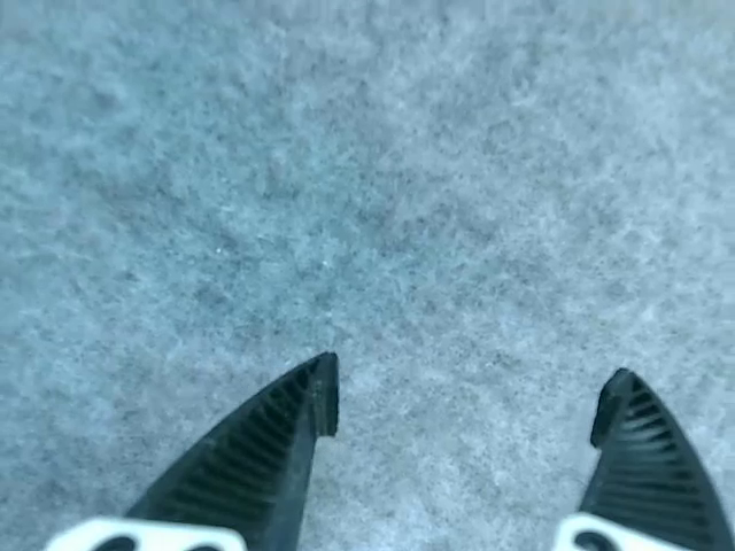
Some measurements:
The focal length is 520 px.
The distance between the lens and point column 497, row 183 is 5.2 inches.
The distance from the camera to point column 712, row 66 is 5.3 inches.
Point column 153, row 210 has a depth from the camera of 4.9 inches.
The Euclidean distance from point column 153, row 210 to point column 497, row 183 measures 3.3 inches.
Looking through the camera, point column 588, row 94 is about 5.2 inches away.
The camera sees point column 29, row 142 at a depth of 4.8 inches.
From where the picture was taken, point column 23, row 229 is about 4.8 inches away.
